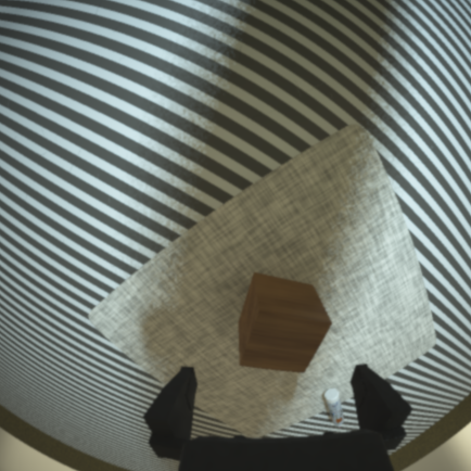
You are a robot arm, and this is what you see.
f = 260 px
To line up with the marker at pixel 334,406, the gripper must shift right.
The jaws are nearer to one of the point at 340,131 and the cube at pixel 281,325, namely the cube at pixel 281,325.
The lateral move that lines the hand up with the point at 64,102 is 16.0 centimetres to the left.
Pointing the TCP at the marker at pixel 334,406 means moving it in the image down.
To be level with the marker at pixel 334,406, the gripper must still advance 8.6 centimetres.
